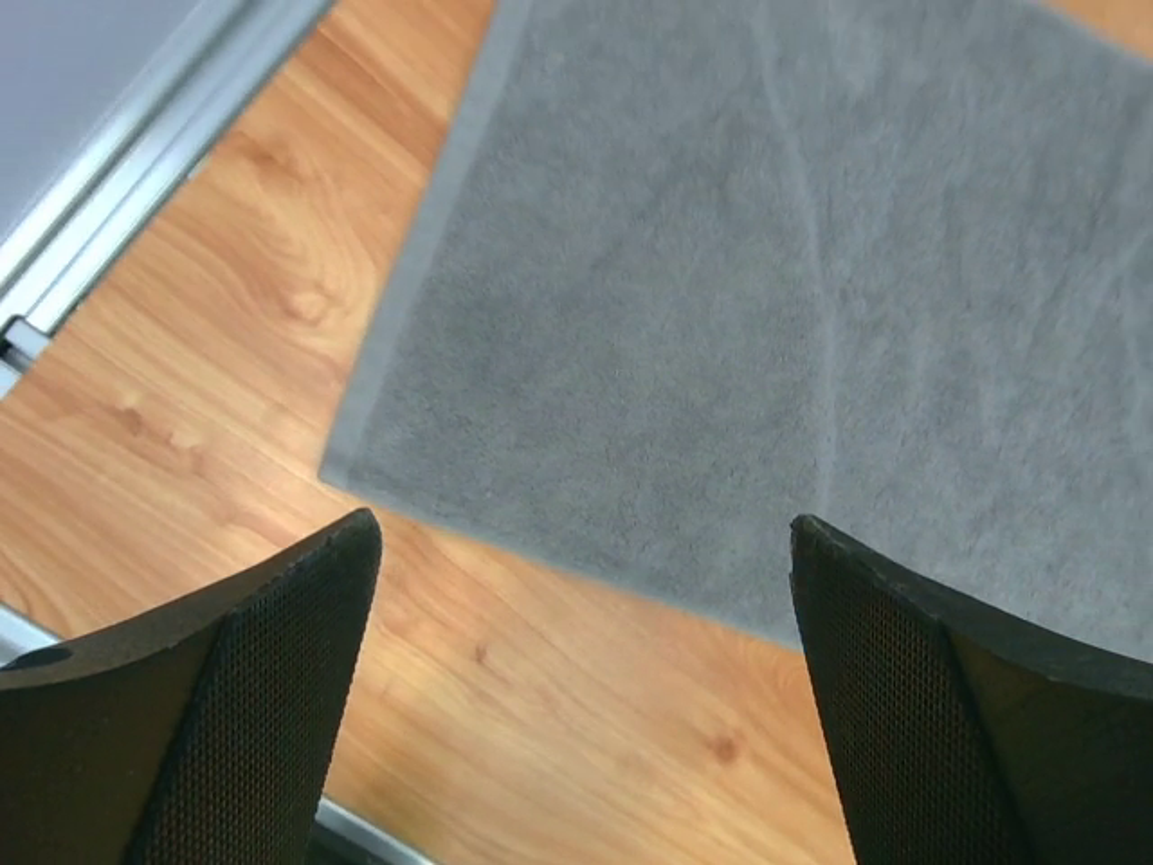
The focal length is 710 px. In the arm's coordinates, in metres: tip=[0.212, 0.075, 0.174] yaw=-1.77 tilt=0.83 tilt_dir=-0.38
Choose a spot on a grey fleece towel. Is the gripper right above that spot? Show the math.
Grey fleece towel: pixel (750, 262)
Where the gripper would land: (511, 464)
Error right in the image ≈ 0.112 m
Error up in the image ≈ 0.094 m
Image right, in the arm's axes = (cos(yaw), sin(yaw)) = (cos(-1.77), sin(-1.77)) = (-0.198, -0.980)
Image up, in the arm's axes = (-sin(yaw), cos(yaw)) = (0.980, -0.198)
Move = error right * image right + error up * image up = 0.112 * (-0.198, -0.980) + 0.094 * (0.980, -0.198) = (0.070, -0.128) m
New position = tip + move = (0.212, 0.075) + (0.070, -0.128) = (0.282, -0.053) m
Length of the move = sqrt(0.070^2 + (-0.128)^2) = 0.146 m
Lined up (within 0.02 m)? 0.146 >= 0.02, so no
